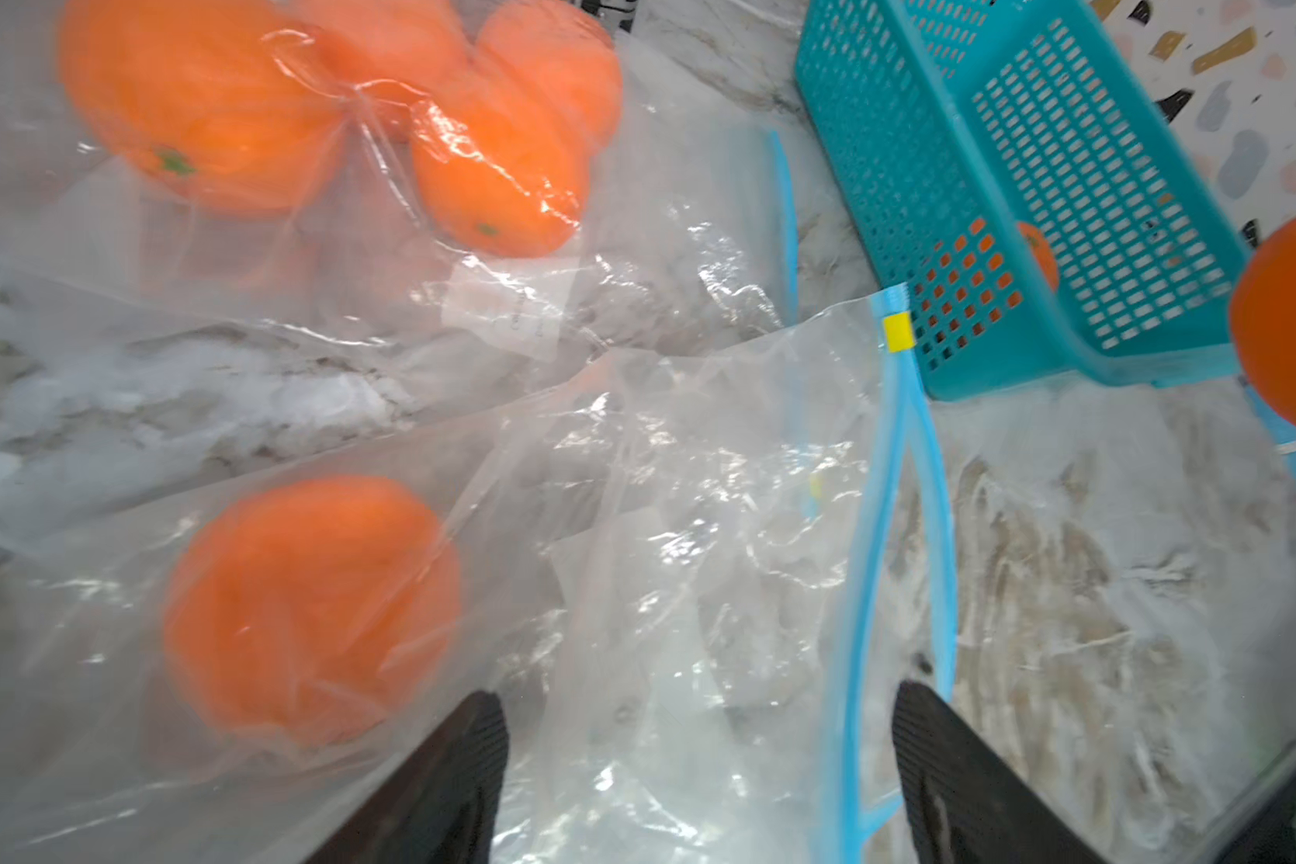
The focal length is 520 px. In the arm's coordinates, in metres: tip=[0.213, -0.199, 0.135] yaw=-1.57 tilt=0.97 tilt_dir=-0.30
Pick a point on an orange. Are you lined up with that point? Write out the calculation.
Orange: pixel (190, 73)
Where the gripper would land if lowered straight down: (573, 696)
Gap right in the picture ≈ -0.141 m
Gap up in the picture ≈ 0.157 m
Picture right, in the arm's axes = (cos(yaw), sin(yaw)) = (cos(-1.57), sin(-1.57)) = (0.001, -1.000)
Picture up, in the arm's axes = (-sin(yaw), cos(yaw)) = (1.000, 0.001)
Move = gap right · picture right + gap up · picture up = -0.141 · (0.001, -1.000) + 0.157 · (1.000, 0.001) = (0.157, 0.141) m
New position = tip + move = (0.213, -0.199) + (0.157, 0.141) = (0.370, -0.058) m
Distance to move = √(0.157² + 0.141²) = 0.211 m
Lined up (within 0.02 m)? 0.211 ≥ 0.02, so no
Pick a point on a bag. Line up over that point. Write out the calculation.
Bag: pixel (614, 548)
Where the gripper would land if lowered straight down: (573, 696)
Gap right in the picture ≈ 0.012 m
Gap up in the picture ≈ 0.053 m
Picture right, in the arm's axes = (cos(yaw), sin(yaw)) = (cos(-1.57), sin(-1.57)) = (0.001, -1.000)
Picture up, in the arm's axes = (-sin(yaw), cos(yaw)) = (1.000, 0.001)
Move = gap right · picture right + gap up · picture up = 0.012 · (0.001, -1.000) + 0.053 · (1.000, 0.001) = (0.053, -0.012) m
New position = tip + move = (0.213, -0.199) + (0.053, -0.012) = (0.266, -0.211) m
Distance to move = √(0.053² + (-0.012)²) = 0.054 m
Lined up to begin with (within 0.02 m)? 0.054 ≥ 0.02, so no
